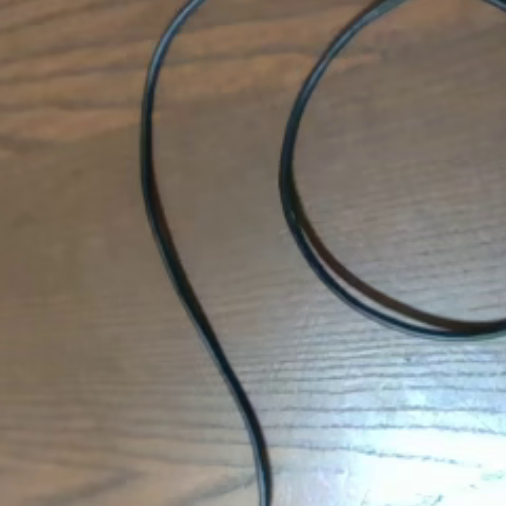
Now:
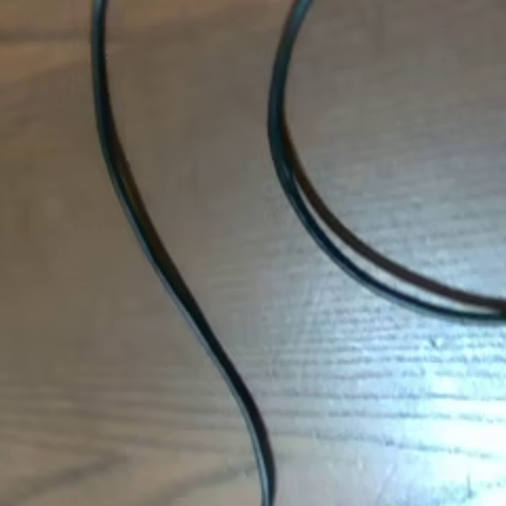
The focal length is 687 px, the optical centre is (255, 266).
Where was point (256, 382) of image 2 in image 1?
[258, 398]
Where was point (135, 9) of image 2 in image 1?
[179, 86]
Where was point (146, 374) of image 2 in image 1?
[162, 392]
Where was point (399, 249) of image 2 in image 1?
[381, 280]
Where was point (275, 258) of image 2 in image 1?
[279, 288]
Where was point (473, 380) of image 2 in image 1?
[441, 392]
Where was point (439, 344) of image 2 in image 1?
[413, 361]
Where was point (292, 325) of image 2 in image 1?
[291, 346]
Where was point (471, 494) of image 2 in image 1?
[440, 499]
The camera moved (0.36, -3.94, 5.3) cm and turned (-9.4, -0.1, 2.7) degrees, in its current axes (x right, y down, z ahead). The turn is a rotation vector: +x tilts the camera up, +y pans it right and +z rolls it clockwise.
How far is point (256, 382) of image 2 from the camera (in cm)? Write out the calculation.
Match in image 1: (258, 398)
Lens distortion: small
Without the rotation = (258, 398) rotated by (9.4, 0.1, -2.7) degrees = (263, 283)
Parallax in y = 283 - 382 = -99 px
Pixels from centre = 283 - 266 = 17 px
Depth = (focal length * move down - pixels from centre * move ahead) / parallax = (687 * (-3.94) - 17 * 5.3) / (-99) = (-2706.78 - 90.1) / (-99) = -2796.88 / (-99) = 28.3 cm
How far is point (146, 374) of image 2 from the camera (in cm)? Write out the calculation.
Match in image 1: (162, 392)
Lens distortion: small
Without the rotation = (162, 392) rotated by (9.4, 0.1, -2.7) degrees = (168, 282)
Parallax in y = 282 - 374 = -92 px
Pixels from centre = 282 - 266 = 16 px
Depth = (focal length * move down - pixels from centre * move ahead) / parallax = (687 * (-3.94) - 16 * 5.3) / (-92) = (-2706.78 - 84.8) / (-92) = -2791.58 / (-92) = 30.3 cm
